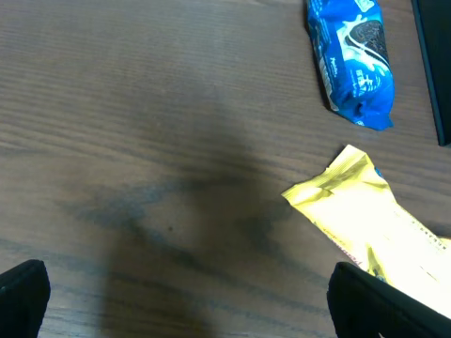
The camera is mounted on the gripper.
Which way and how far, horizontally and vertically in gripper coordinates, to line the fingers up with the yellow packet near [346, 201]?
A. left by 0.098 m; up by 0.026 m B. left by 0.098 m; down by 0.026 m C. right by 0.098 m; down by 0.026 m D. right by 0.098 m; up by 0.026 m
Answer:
C
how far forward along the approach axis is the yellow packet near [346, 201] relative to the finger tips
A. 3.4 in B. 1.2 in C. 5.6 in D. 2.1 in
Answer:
A
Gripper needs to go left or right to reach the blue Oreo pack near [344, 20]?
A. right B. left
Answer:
A
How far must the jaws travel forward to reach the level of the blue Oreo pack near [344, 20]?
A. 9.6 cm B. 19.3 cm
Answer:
B
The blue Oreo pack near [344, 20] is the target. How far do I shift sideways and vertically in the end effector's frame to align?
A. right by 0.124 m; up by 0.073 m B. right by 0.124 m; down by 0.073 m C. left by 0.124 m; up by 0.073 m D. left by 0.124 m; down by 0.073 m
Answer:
A
